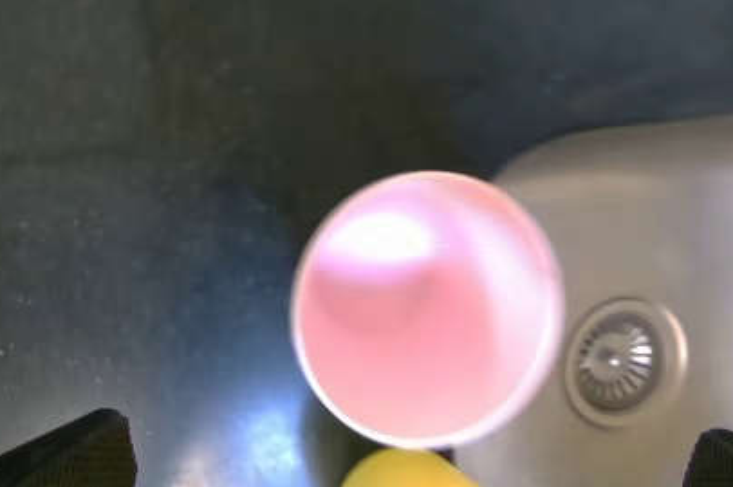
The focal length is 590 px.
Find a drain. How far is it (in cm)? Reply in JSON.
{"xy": [627, 350], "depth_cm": 27.9}
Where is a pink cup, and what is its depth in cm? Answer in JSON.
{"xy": [430, 293], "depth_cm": 23.8}
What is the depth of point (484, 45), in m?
0.248
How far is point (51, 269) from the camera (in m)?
0.216
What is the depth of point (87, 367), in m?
0.222
